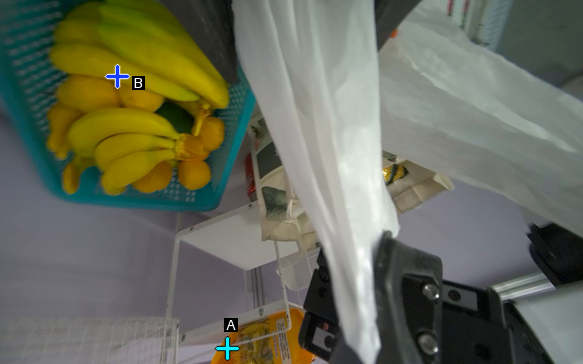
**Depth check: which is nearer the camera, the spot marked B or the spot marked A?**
The spot marked B.

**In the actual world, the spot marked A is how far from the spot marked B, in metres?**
Approximately 0.37 metres.

